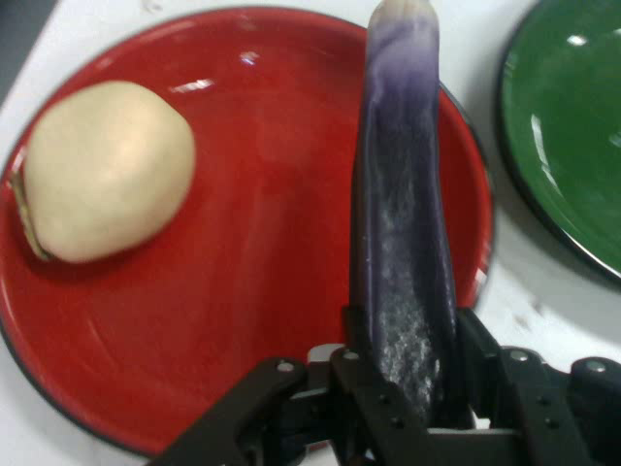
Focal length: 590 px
Question: Are the camera and the spot at pixel (267, 401) separated by more than 15cm? (Y/N)
Answer: N

Question: am i right that the eggplant at pixel (401, 223) is further from camera than the spot at pixel (194, 159)
(Y/N)
Answer: N

